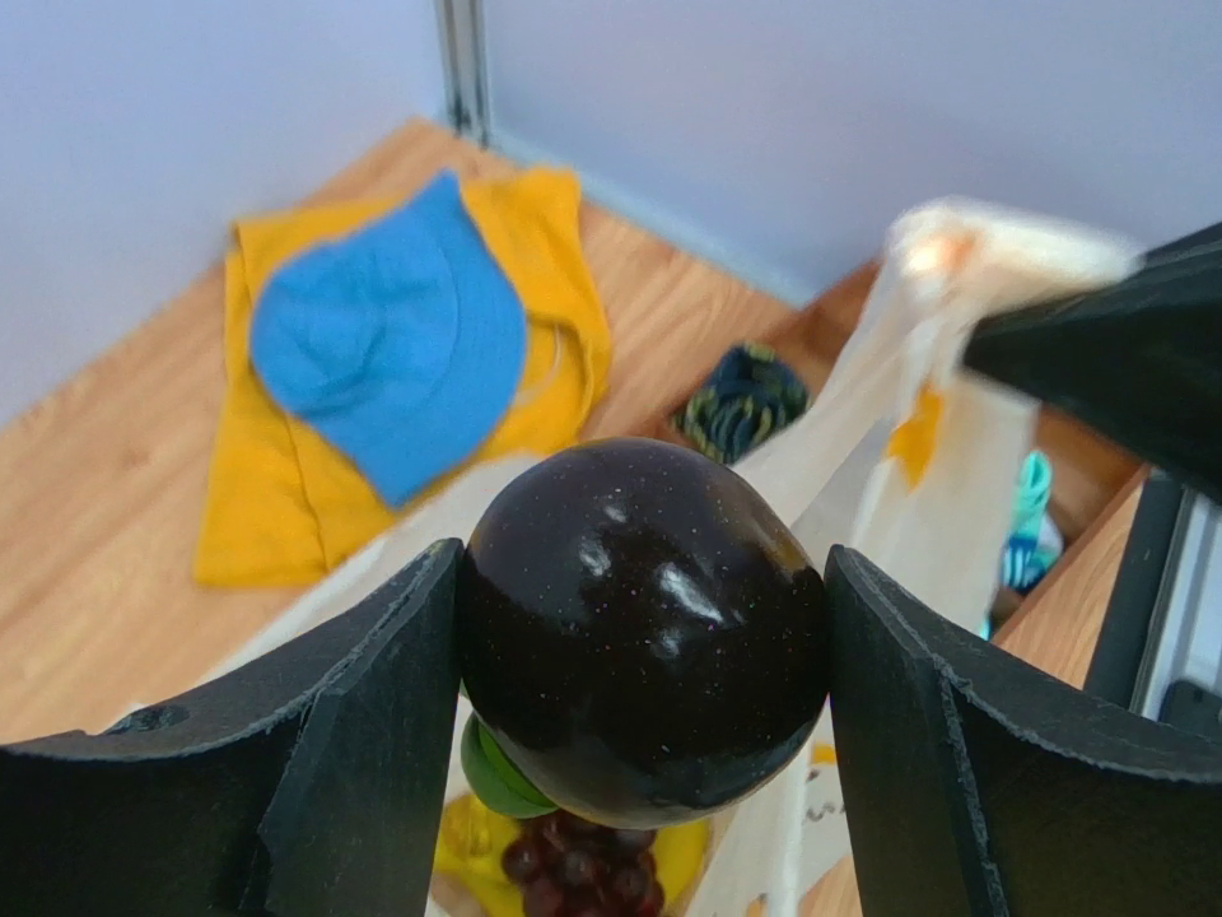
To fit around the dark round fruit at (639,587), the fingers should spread 2 in.
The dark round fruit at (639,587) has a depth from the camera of 5 in.
